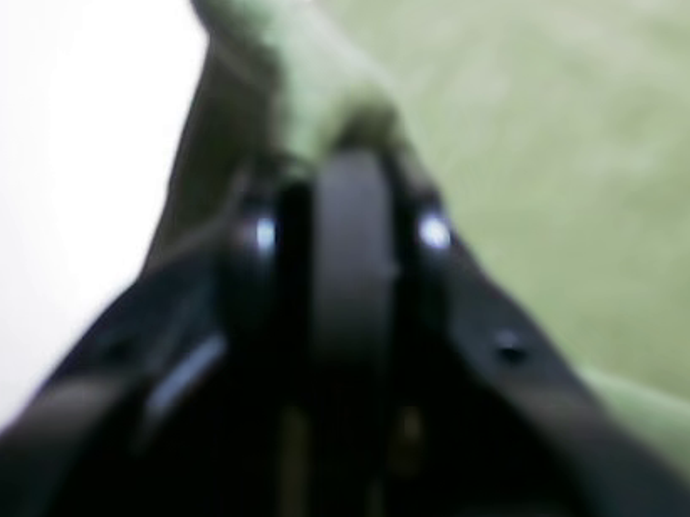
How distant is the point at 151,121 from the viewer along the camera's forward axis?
0.942 ft

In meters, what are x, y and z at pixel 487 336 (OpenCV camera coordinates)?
(0.014, 0.008, 0.090)

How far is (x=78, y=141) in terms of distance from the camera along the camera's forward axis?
279 millimetres

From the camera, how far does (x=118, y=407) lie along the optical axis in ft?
0.253

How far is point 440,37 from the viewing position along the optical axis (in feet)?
0.953

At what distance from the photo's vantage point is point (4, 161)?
0.892 feet

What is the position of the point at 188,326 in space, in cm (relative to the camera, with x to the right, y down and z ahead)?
(-1.5, 0.7, 8.9)

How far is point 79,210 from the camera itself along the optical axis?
270 millimetres

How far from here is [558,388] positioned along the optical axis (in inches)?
3.25

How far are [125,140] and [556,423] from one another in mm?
229

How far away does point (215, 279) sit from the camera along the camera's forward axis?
9.6 centimetres

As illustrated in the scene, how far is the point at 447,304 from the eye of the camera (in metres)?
0.094

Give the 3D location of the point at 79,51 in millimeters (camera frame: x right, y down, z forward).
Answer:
(-86, -67, 293)
